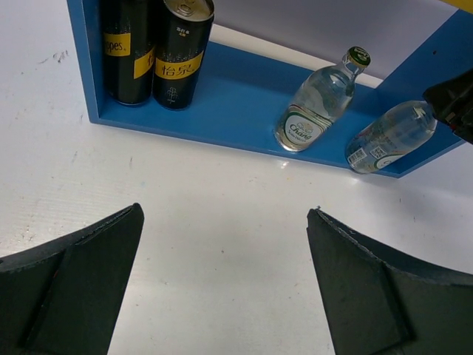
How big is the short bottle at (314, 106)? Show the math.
Actual span ≈ 16.4 cm
Opposite edges: (280, 145), (365, 51)
Span in the image = √((365 − 280)² + (145 − 51)²) = 127 px
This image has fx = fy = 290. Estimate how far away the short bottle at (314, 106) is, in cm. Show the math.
Distance from the camera = focal length × actual span ÷ span in the image = 290 × 16.4 ÷ 127 = 37.4 cm
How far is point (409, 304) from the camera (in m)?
0.06
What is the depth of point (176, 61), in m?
0.32
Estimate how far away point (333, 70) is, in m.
0.33
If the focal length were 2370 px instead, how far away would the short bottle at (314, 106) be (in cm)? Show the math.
Distance from the camera = focal length × actual span ÷ span in the image = 2370 × 16.4 ÷ 127 = 306.0 cm
